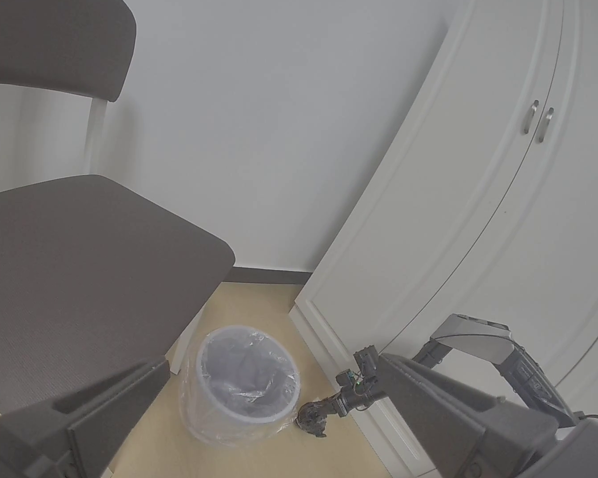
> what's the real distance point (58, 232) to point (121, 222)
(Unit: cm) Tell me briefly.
Somewhere around 9.7 centimetres.
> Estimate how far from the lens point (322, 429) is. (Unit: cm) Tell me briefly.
It's 52.6 centimetres away.
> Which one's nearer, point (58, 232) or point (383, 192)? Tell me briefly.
That would be point (58, 232).
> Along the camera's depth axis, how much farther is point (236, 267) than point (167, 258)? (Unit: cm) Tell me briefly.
69.4 centimetres, approximately.
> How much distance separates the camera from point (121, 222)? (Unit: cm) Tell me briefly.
Somewhere near 28.5 centimetres.
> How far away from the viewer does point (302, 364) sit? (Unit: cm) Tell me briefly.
Point (302, 364) sits about 80.4 centimetres away.
